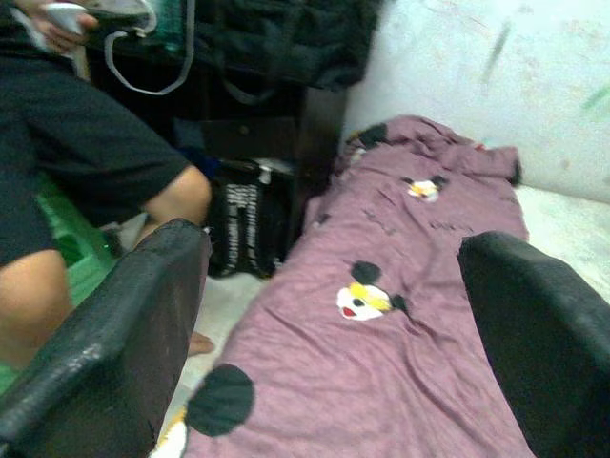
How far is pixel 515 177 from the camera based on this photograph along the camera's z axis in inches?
43.46

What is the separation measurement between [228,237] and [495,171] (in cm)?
78.2

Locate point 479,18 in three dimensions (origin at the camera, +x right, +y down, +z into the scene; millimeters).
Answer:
(472, -553, 1036)

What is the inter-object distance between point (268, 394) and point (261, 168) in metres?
0.715

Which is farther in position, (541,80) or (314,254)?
(541,80)

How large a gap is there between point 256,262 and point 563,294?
1.166 meters

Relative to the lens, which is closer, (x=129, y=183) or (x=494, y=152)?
(x=129, y=183)

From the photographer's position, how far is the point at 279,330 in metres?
0.558

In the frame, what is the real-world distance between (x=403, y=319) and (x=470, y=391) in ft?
0.450

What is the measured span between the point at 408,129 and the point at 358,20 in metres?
0.403

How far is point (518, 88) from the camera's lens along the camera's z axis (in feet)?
3.523

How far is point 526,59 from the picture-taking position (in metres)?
1.038

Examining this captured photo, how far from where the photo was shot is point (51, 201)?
78.6cm

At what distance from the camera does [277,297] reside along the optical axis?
62.0 centimetres

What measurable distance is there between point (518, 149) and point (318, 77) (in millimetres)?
601

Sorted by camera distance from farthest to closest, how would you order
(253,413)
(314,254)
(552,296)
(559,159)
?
(559,159)
(314,254)
(253,413)
(552,296)

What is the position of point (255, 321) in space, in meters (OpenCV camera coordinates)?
(-0.072, 0.143, 0.579)

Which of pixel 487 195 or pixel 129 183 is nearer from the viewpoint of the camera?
pixel 129 183

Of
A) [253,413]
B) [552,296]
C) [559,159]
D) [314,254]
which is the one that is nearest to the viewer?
[552,296]

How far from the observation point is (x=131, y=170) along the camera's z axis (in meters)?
0.733

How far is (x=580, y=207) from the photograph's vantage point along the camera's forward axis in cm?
106.5

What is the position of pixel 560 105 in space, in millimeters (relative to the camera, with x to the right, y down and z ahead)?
(702, -327, 1055)

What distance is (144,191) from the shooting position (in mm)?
759
